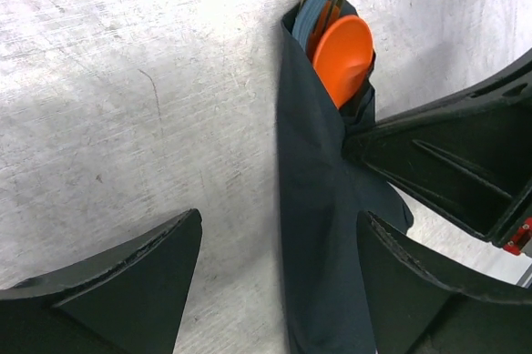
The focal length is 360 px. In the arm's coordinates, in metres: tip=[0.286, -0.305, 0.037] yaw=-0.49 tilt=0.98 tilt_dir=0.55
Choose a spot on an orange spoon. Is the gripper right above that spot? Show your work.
Orange spoon: at (342, 55)
Where the gripper would land: (249, 208)
Offset right in the picture ~ 0.042 m
Offset up in the picture ~ 0.074 m
Picture right, in the arm's axes = (cos(yaw), sin(yaw)) = (cos(-0.49), sin(-0.49)) = (0.882, -0.471)
Picture up, in the arm's axes = (-sin(yaw), cos(yaw)) = (0.471, 0.882)
Move = offset right * picture right + offset up * picture up = 0.042 * (0.882, -0.471) + 0.074 * (0.471, 0.882) = (0.072, 0.045) m
Goal = tip + move = (0.286, -0.305) + (0.072, 0.045) = (0.358, -0.260) m
Distance to move = sqrt(0.072**2 + 0.045**2) = 0.085 m
Lined up (within 0.02 m)? 0.085 >= 0.02, so no
